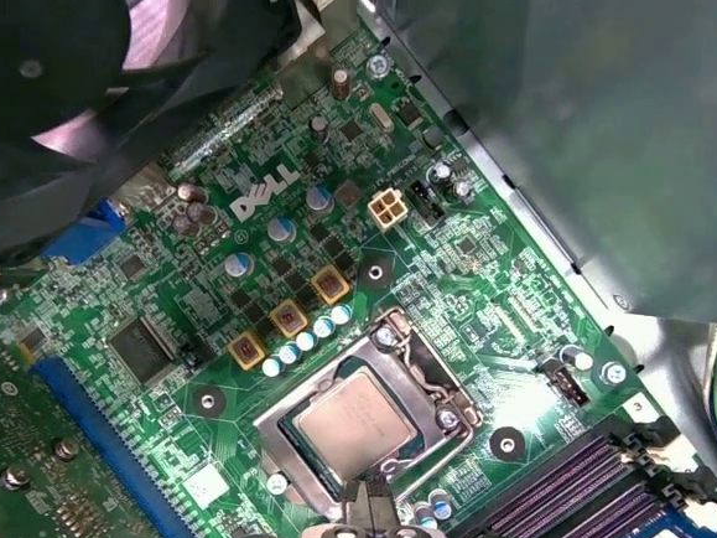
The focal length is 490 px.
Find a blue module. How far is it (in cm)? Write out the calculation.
Position in the image: (102, 226)
Endpoints: (64, 257), (116, 213)
Apparent span = √((116 − 64)² + (257 − 213)²) = 68 px
True span ≈ 2.3 cm
Depth = focal length × true span ÷ apparent span = 490 × 2.3 ÷ 68 = 16.6 cm
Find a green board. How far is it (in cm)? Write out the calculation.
Position in the image: (473, 282)
Endpoints: (151, 467), (506, 207)
Apparent span = √((506 − 151)² + (467 − 207)²) = 440 px
True span ≈ 15.7 cm
Depth = focal length × true span ÷ apparent span = 490 × 15.7 ÷ 440 = 17.5 cm
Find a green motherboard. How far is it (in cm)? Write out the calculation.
Position in the image: (167, 326)
Endpoints: (153, 481), (507, 207)
Apparent span = √((507 − 153)² + (481 − 207)²) = 448 px
True span ≈ 15.9 cm
Depth = focal length × true span ÷ apparent span = 490 × 15.9 ÷ 448 = 17.4 cm
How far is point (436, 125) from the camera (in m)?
0.168
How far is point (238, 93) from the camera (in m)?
0.172
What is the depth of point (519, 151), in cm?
15.4
